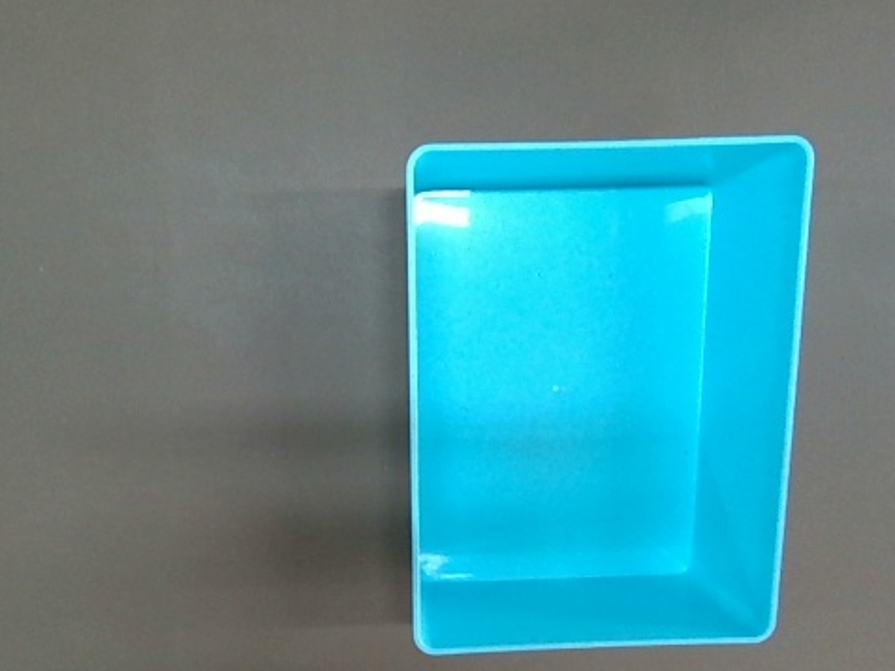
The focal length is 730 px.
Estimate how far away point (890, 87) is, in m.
0.513
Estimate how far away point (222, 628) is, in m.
0.577
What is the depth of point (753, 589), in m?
0.492
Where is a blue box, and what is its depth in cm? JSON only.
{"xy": [606, 288], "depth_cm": 53.5}
